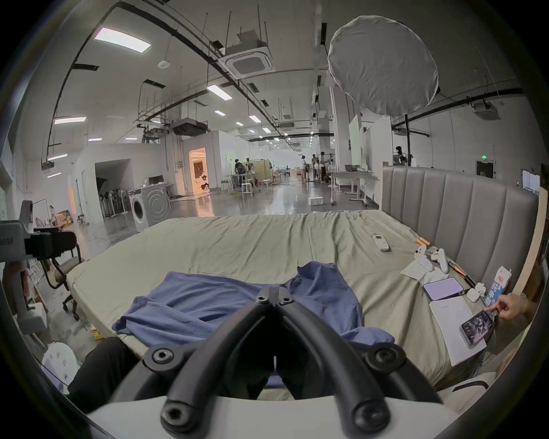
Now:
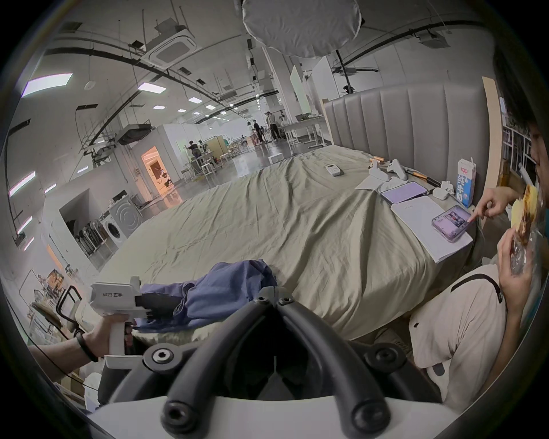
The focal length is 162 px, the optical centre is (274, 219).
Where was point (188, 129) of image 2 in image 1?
[239, 143]
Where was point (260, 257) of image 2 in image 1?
hidden
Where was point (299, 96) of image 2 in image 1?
[353, 146]
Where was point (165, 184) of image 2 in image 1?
[202, 186]
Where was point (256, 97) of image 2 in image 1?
[311, 134]
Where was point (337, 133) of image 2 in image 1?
[389, 201]
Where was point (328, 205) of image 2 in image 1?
[373, 286]
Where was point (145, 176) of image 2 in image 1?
[186, 171]
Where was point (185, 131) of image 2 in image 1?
[236, 144]
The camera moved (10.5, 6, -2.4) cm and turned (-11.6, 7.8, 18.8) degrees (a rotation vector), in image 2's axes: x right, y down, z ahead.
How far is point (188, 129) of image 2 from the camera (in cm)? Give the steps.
Same point in image 1: (239, 143)
Lens distortion: too large to triangulate
Depth by eye ≈ 655.7 cm
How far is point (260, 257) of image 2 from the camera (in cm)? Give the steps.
Same point in image 1: hidden, so can't triangulate
Depth by eye ≈ 39.6 cm
